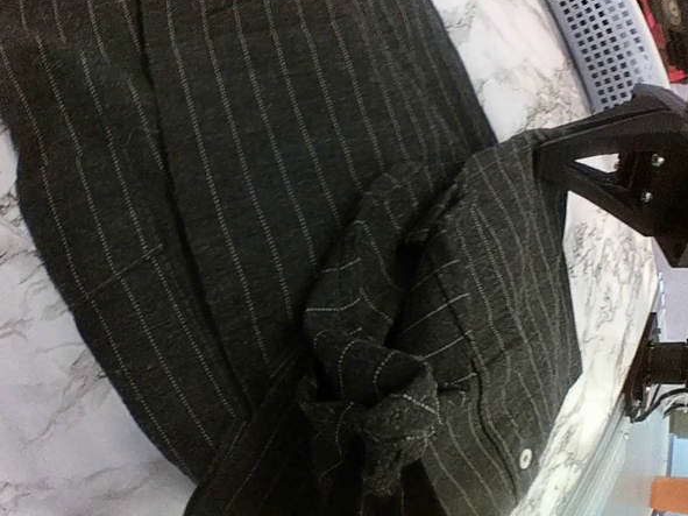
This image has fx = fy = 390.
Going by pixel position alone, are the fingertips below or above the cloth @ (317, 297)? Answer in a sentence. In the picture, the fingertips are below the cloth @ (317, 297).
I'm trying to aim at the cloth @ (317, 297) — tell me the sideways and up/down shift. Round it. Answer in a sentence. In the wrist camera view, aligning the jaws with the cloth @ (317, 297) takes a move of 0.02 m left and 0.02 m up.
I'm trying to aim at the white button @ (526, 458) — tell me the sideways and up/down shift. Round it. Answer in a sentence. In the wrist camera view, aligning the jaws with the white button @ (526, 458) takes a move of 0.08 m right and 0.09 m down.
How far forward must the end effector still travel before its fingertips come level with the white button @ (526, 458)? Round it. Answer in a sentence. The along-axis distance from the fingertips to the white button @ (526, 458) works out to 0.05 m.
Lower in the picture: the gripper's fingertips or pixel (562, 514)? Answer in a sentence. In the picture, pixel (562, 514) appears lower than the gripper's fingertips.
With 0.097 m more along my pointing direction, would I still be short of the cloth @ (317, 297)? no
